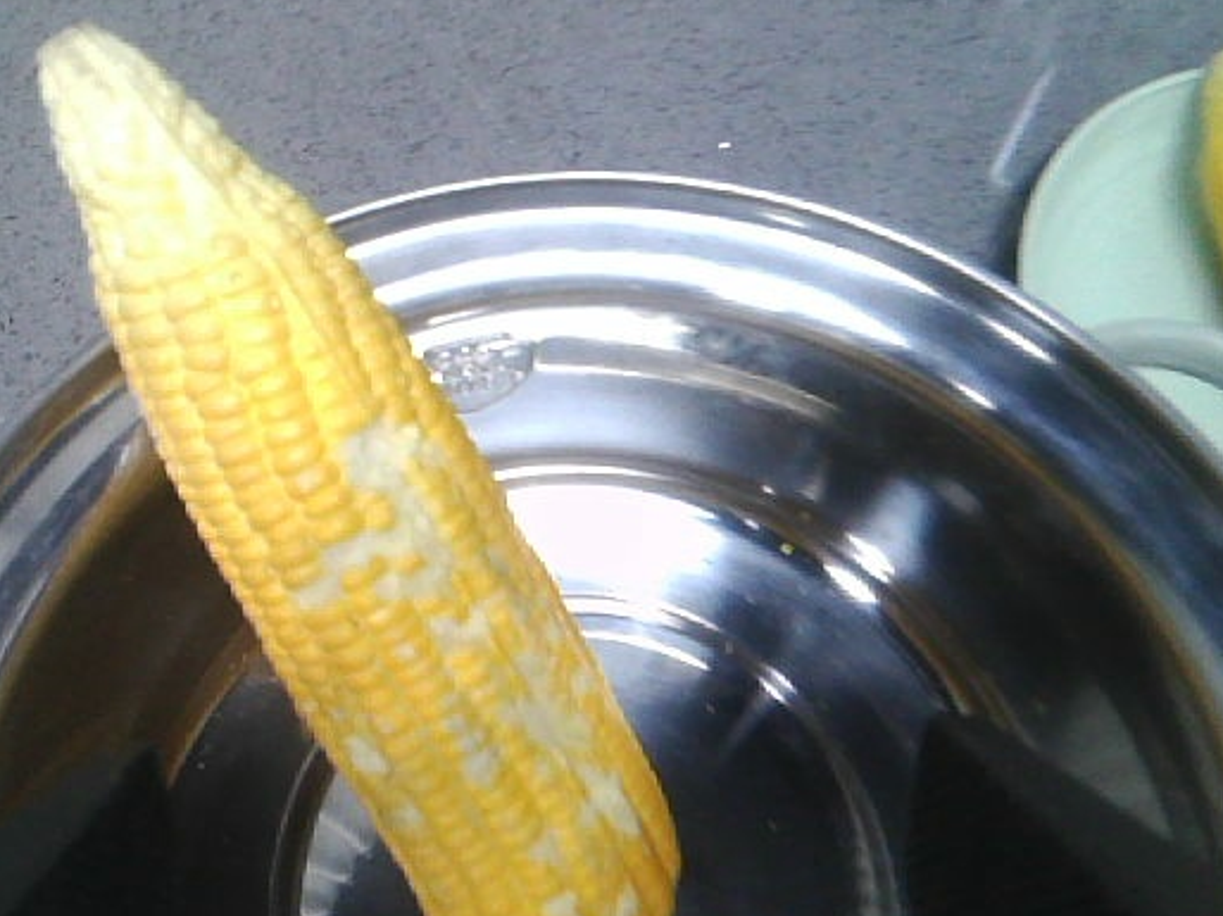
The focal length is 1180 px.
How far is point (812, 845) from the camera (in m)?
0.265
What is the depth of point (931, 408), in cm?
22.7
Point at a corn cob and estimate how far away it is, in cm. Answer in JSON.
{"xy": [427, 645], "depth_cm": 18.7}
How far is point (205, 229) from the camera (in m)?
0.171
